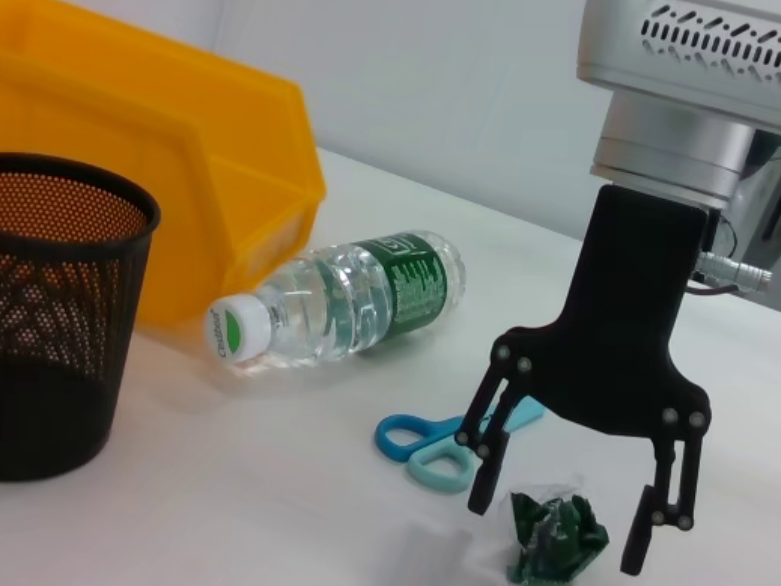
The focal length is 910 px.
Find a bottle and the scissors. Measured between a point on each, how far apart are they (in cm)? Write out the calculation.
Bottle: pixel (337, 300), depth ≈ 47.6 cm
Scissors: pixel (438, 445), depth ≈ 44.7 cm
Difference across the image ≈ 8.6 cm
Depth difference = 47.6 − 44.7 = 2.9 cm
Distance = √(difference across the image² + depth difference²) = √(8.6² + 2.9²) = 9.1 cm
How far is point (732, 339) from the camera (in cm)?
71.7
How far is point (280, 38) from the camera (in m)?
0.857
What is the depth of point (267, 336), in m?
0.443
